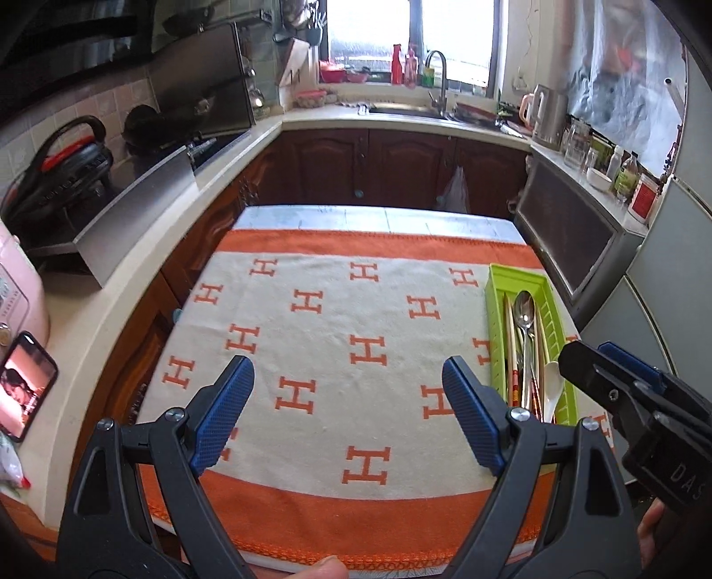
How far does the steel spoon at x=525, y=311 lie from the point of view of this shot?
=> 355 millimetres
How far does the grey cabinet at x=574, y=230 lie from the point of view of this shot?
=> 697 millimetres
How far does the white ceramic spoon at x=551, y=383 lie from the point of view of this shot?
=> 276 millimetres
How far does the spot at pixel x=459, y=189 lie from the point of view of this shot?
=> 1059 millimetres
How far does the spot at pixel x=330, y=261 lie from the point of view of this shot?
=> 474 millimetres
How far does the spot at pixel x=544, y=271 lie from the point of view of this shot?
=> 462 millimetres
